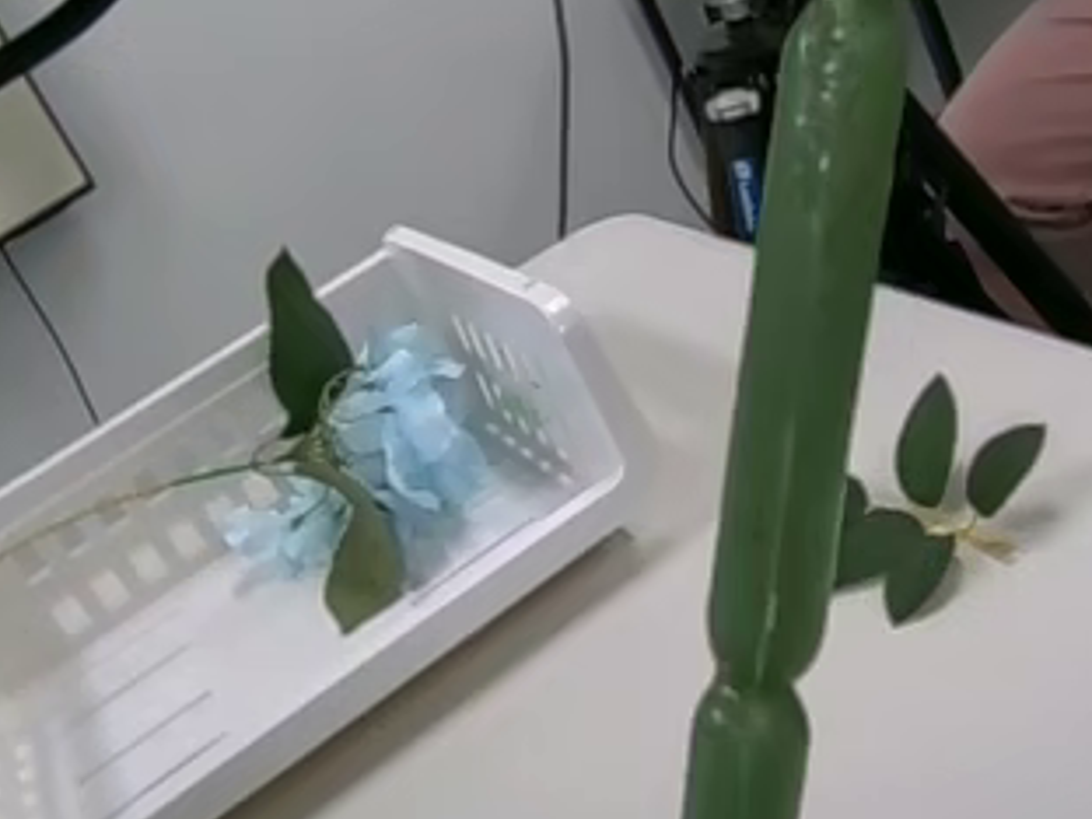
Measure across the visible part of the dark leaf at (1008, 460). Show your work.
Real size: about 4.0 cm
Endpoints: (970, 499), (1041, 428)
Apparent size = sqrt((1041 - 970)^2 + (499 - 428)^2) = 100 px
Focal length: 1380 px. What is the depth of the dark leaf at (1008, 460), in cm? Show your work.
Distance from the camera = focal length * real size / apparent size = 1380 * 4.0 / 100 = 55.2 cm
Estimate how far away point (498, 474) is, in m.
0.77
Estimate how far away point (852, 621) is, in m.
0.54
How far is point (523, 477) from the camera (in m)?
0.76
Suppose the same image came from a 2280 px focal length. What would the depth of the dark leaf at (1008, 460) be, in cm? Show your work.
Distance from the camera = focal length * real size / apparent size = 2280 * 4.0 / 100 = 91.2 cm
